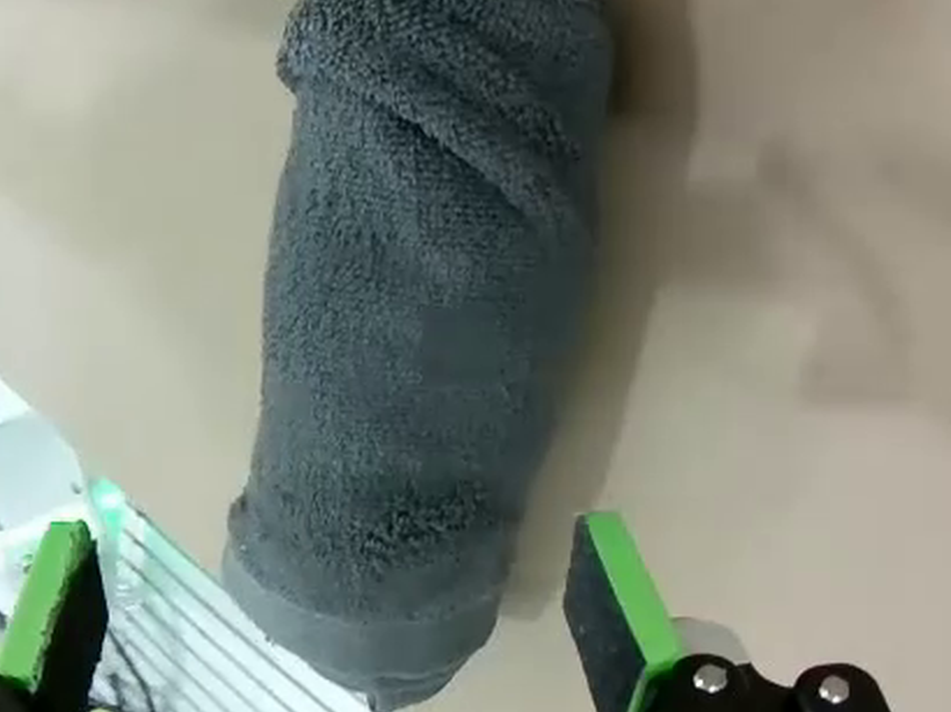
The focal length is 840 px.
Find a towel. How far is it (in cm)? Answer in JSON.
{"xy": [430, 272], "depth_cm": 17.5}
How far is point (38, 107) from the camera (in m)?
0.41
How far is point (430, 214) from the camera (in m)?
0.17
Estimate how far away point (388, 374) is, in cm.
18.4
